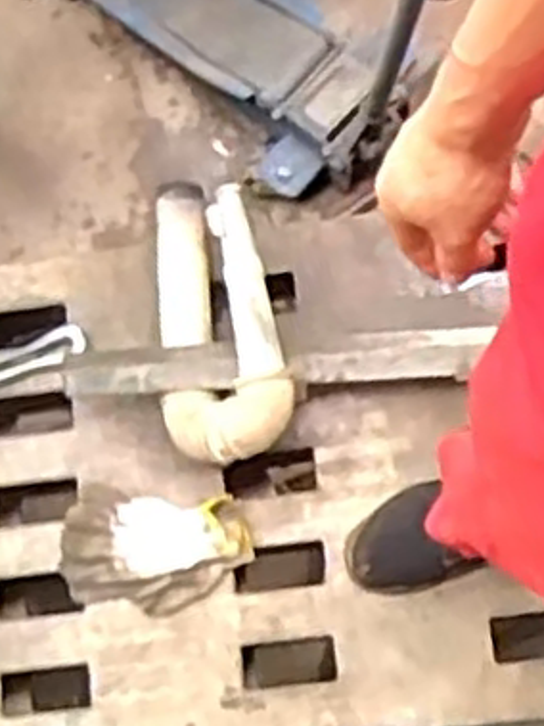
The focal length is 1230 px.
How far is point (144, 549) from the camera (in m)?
1.40
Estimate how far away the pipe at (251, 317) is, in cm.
142.0
